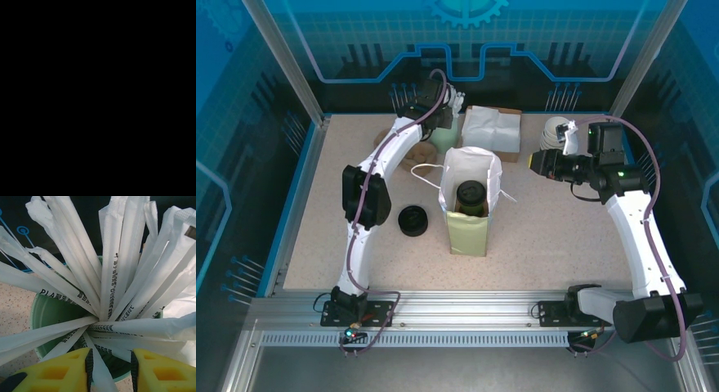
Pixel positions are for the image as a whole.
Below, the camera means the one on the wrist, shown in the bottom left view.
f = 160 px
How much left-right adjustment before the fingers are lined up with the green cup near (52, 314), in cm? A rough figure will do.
left 6
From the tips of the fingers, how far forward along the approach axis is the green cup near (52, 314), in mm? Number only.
66
